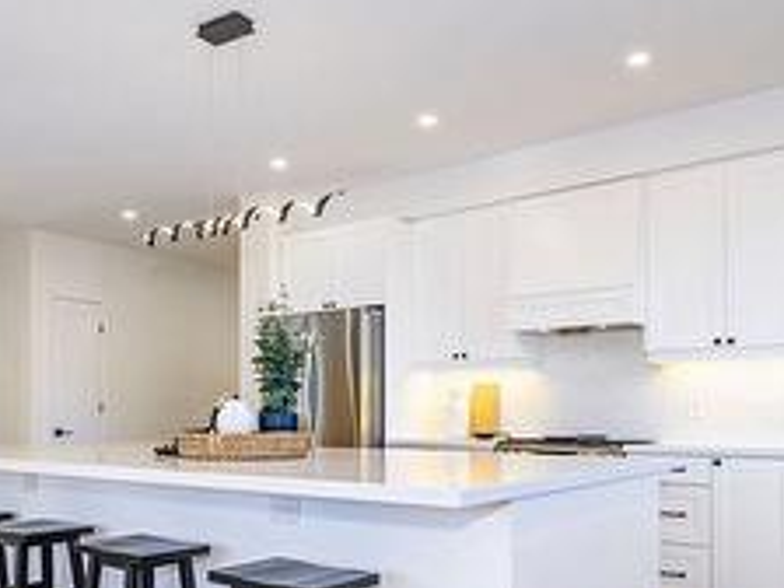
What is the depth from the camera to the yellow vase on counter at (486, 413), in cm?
527.7
